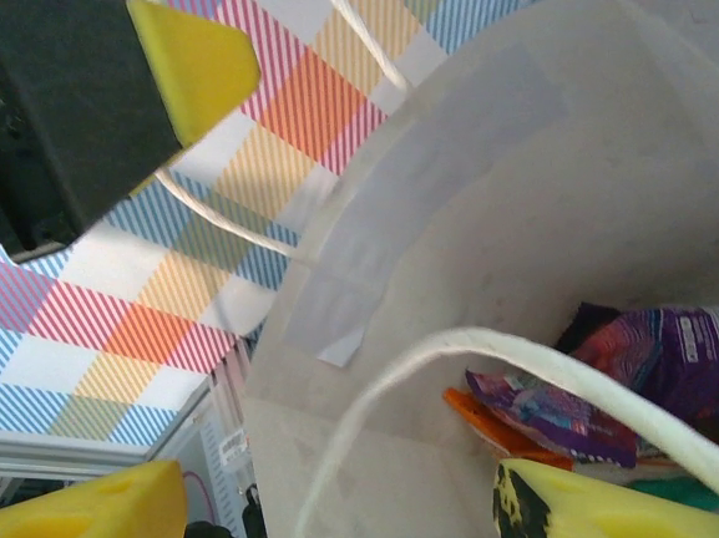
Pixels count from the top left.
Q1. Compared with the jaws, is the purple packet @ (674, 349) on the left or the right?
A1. right

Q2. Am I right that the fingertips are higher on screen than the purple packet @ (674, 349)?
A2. no

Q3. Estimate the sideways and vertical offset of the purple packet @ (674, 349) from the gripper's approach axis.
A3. 133 millimeters to the right / 29 millimeters down

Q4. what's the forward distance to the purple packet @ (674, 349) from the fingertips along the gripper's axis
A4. 95 millimeters

